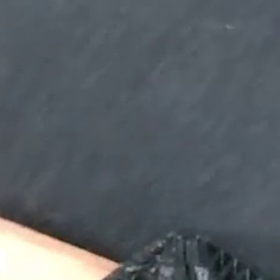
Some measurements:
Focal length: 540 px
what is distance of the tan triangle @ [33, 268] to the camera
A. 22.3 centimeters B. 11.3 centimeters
B
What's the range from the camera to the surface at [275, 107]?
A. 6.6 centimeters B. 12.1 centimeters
B
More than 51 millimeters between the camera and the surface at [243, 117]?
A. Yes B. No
A
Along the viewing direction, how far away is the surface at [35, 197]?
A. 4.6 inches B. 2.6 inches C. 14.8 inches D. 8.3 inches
A
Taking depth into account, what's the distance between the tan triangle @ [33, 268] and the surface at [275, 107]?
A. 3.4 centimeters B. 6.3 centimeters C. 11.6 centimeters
B
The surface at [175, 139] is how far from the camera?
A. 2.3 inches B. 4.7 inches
B
